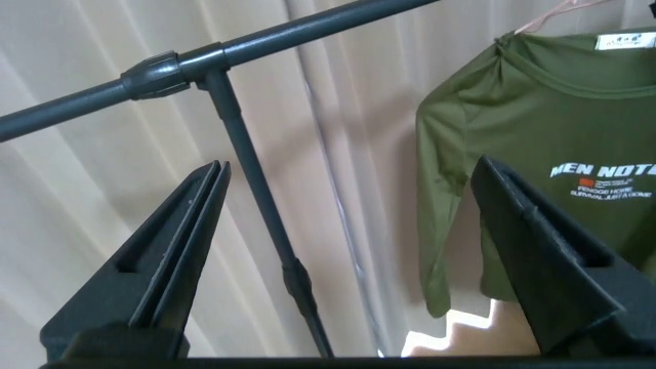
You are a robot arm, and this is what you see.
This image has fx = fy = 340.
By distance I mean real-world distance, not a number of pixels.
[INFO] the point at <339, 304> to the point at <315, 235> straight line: 22 centimeters
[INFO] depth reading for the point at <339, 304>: 78 centimeters
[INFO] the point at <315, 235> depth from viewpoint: 67 centimeters
